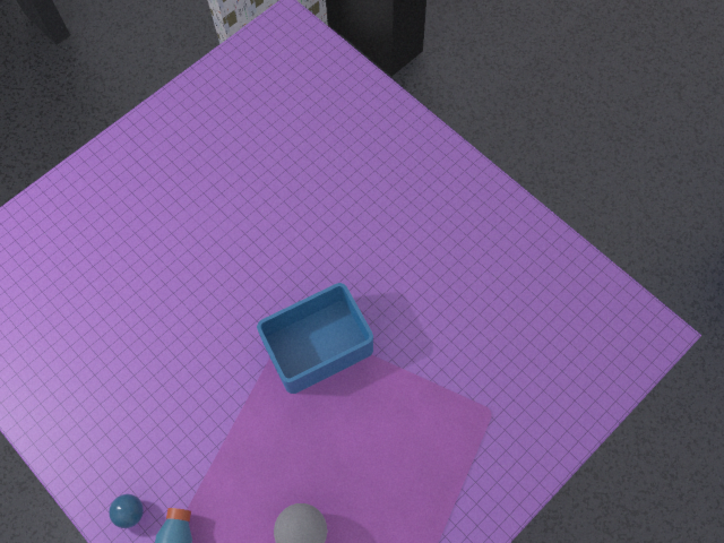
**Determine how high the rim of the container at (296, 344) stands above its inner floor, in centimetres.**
5.4 centimetres.

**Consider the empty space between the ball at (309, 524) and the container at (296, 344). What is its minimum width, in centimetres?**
15.3 centimetres.

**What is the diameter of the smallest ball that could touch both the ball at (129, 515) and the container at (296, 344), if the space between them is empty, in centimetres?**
23.6 centimetres.

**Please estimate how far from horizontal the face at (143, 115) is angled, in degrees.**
0°.

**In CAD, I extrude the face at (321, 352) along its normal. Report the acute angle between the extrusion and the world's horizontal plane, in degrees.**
90°.

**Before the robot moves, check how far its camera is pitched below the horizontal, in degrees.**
66°.

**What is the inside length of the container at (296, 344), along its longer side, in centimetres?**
12.6 centimetres.

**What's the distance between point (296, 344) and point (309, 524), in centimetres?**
25.9 centimetres.

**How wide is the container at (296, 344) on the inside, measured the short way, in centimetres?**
8.8 centimetres.

